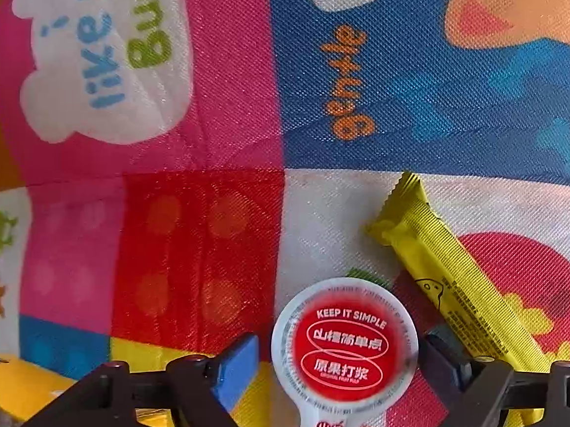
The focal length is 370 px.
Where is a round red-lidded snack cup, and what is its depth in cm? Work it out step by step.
Location: (346, 349)
Edges: (279, 381), (416, 331)
Size in the image = √((416 − 279)² + (381 − 331)²) = 146 px
Actual size ≈ 5.3 cm
Distance from the camera = focal length × actual size / size in the image = 370 × 5.3 / 146 = 13.4 cm
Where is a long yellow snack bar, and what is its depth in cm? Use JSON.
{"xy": [450, 279], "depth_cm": 14.4}
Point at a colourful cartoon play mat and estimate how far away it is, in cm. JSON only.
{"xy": [214, 236], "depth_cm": 18.0}
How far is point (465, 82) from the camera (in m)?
0.139
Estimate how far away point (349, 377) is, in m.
0.127
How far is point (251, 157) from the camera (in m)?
0.174
